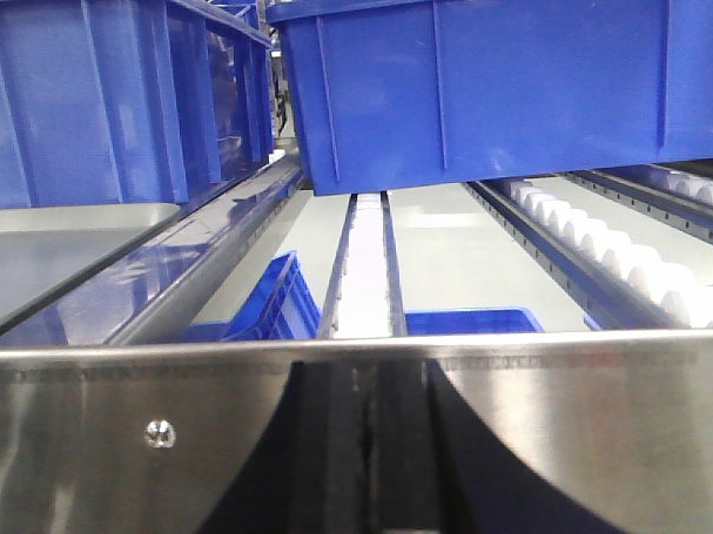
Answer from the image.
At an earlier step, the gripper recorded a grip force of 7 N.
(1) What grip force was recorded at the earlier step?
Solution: The grip force recorded at the earlier step was 7 N.
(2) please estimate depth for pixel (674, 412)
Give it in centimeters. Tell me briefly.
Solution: That's 16 centimeters.
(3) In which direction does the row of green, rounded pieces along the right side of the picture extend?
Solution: The rounded pieces along the right side are white rather than green, and their row extends from the foreground towards the back.
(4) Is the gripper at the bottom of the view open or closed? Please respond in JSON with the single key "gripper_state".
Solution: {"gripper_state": "closed"}
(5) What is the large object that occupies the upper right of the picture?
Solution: A blue plastic bin
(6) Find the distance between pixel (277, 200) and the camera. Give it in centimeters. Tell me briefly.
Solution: Around 53 centimeters.
